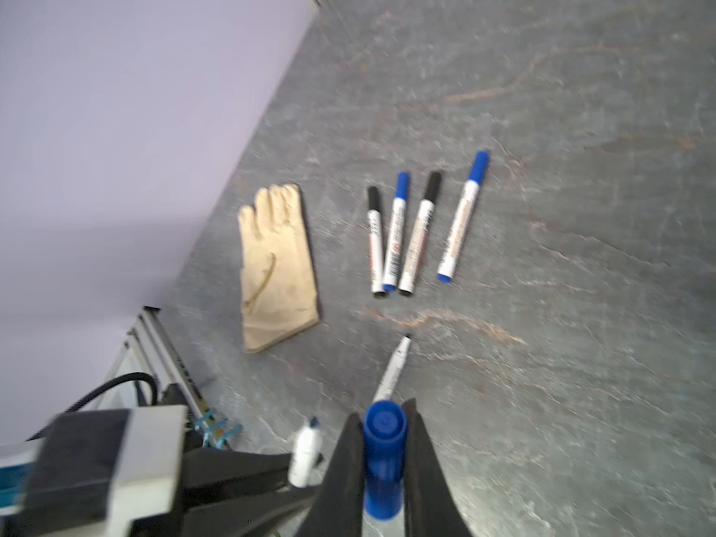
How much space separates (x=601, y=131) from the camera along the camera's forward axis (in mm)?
255

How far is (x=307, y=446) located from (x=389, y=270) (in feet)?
0.644

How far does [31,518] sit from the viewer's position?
0.115 meters

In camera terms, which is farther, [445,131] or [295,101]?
[295,101]

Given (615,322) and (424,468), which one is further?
(615,322)

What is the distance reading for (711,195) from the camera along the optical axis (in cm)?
20.2

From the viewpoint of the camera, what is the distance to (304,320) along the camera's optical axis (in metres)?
0.394

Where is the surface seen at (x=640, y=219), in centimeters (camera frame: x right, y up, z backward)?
(22.9, 3.7, -22.4)

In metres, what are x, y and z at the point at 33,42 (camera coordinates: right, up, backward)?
(-0.436, 0.287, -0.436)

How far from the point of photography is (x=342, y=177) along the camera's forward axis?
17.17 inches

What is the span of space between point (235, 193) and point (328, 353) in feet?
1.257

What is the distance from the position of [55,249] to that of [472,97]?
2.232 feet

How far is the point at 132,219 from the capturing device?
58.4 cm

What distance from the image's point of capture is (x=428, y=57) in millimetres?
402

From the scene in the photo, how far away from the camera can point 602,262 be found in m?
0.232

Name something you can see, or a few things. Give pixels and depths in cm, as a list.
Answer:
- blue cap (383,464): 8.6 cm

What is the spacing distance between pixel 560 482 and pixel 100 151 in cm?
71.9

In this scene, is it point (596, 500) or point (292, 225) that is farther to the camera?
point (292, 225)
